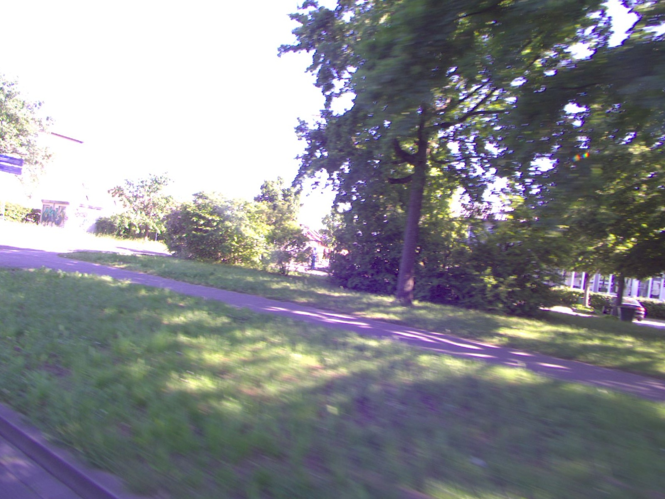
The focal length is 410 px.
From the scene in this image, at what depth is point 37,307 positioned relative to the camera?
6.12 metres

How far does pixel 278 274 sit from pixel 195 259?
5.26 m

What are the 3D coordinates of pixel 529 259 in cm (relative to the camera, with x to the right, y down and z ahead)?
(709, 34, 1500)

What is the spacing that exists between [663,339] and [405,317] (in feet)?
29.9

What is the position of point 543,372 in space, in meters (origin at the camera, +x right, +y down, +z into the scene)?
(3.38, 1.91, 6.64)

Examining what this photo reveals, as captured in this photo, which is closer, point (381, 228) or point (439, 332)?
point (439, 332)

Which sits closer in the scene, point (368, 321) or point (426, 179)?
point (368, 321)

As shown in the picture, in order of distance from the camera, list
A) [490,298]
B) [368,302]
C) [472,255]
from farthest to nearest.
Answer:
[472,255]
[490,298]
[368,302]

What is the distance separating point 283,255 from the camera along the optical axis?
753 inches

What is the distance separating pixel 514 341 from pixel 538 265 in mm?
6466

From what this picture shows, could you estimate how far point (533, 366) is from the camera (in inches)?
274

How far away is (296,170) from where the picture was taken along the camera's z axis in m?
14.4

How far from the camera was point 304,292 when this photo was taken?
12.6 meters

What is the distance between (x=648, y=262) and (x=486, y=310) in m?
6.39

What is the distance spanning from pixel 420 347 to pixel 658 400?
3302 mm

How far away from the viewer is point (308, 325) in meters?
7.37

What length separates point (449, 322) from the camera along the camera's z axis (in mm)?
9869

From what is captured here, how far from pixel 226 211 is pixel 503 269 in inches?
526

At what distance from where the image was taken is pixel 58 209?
1442 inches

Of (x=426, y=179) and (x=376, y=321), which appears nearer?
(x=376, y=321)

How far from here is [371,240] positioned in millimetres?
16094

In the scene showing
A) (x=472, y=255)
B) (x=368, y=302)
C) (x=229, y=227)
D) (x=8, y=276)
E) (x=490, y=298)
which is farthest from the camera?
(x=229, y=227)

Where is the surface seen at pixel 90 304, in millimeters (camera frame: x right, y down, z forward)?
(-4132, 904, 6871)
